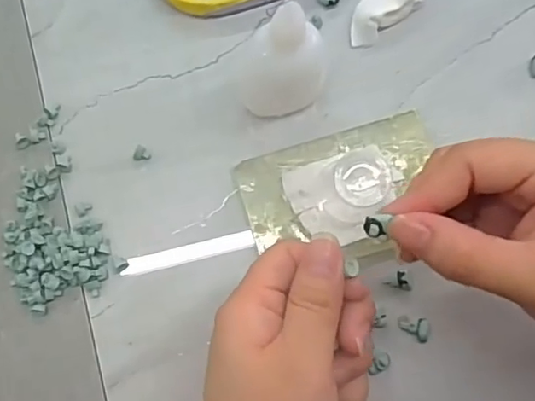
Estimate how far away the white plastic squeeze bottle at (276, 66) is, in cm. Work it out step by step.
Edge pixels: (283, 3), (283, 116)
Real size ≈ 5.6 cm
Size in pixels = 116 - 3 = 113 px
Focal length ≈ 560 px
Depth = focal length × real size / size in pixels = 560 × 5.6 / 113 = 27.8 cm
